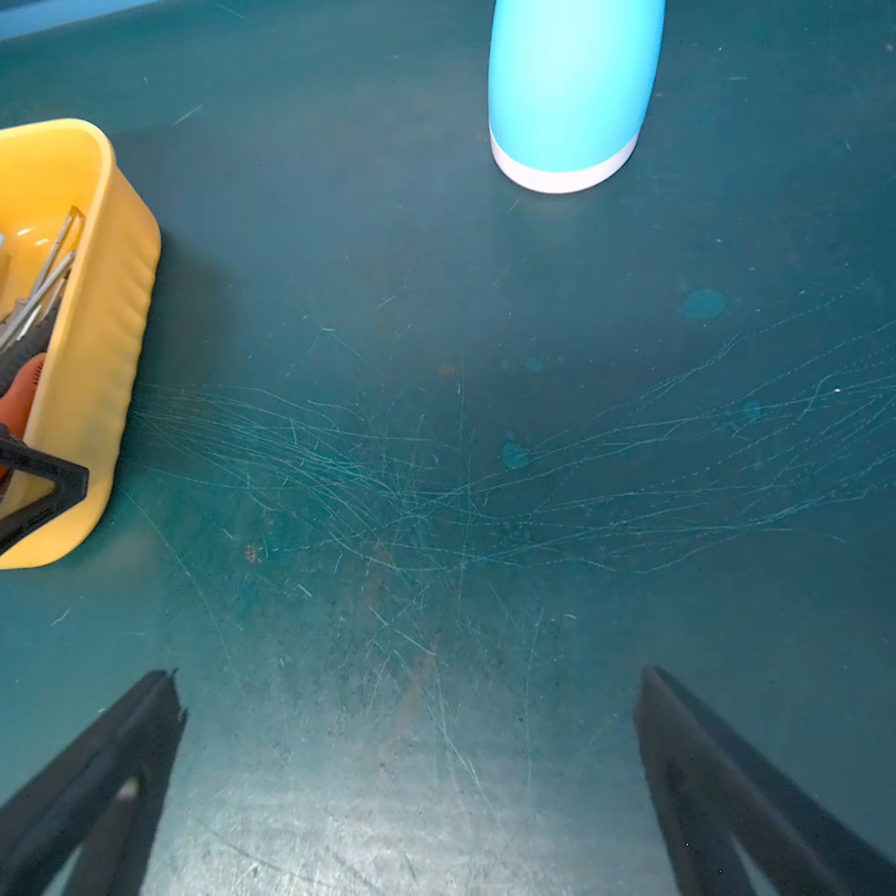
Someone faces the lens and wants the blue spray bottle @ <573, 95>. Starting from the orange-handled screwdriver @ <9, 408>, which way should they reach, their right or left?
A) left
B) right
A) left
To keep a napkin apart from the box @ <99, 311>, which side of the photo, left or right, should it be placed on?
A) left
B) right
B) right
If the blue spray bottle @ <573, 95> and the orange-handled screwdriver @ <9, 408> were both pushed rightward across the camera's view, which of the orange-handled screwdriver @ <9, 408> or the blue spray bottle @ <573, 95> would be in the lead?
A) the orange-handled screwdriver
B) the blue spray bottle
B) the blue spray bottle
